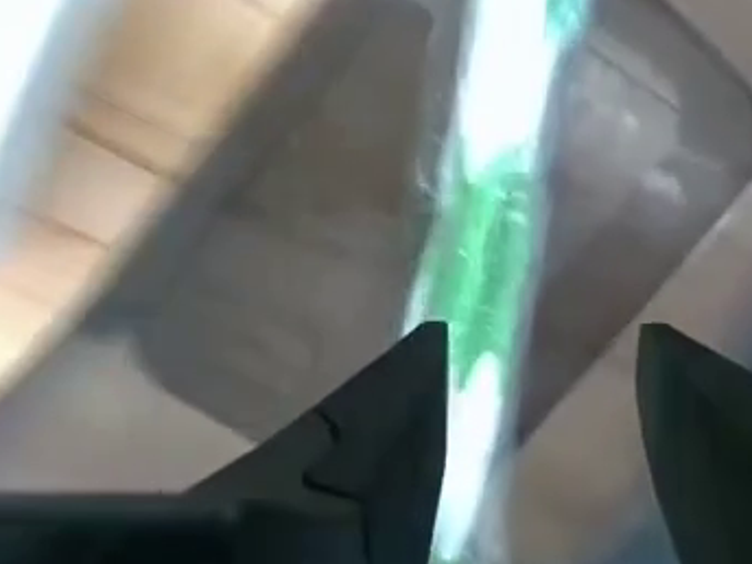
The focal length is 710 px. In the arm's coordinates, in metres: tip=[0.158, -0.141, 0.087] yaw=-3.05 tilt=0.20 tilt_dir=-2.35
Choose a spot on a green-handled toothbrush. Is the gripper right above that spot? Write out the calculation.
Green-handled toothbrush: pixel (495, 162)
Where the gripper would land: (469, 228)
Gap right in the image ~ 0.008 m
Gap up in the image ~ 0.016 m
Image right, in the arm's axes = (cos(yaw), sin(yaw)) = (cos(-3.05), sin(-3.05)) = (-0.996, -0.091)
Image up, in the arm's axes = (-sin(yaw), cos(yaw)) = (0.091, -0.996)
Move = gap right * image right + gap up * image up = 0.008 * (-0.996, -0.091) + 0.016 * (0.091, -0.996) = (-0.007, -0.017) m
New position = tip + move = (0.158, -0.141) + (-0.007, -0.017) = (0.151, -0.158) m
Distance to move = sqrt((-0.007)**2 + (-0.017)**2) = 0.018 m
Lined up (within 0.02 m)? 0.018 < 0.02, so yes
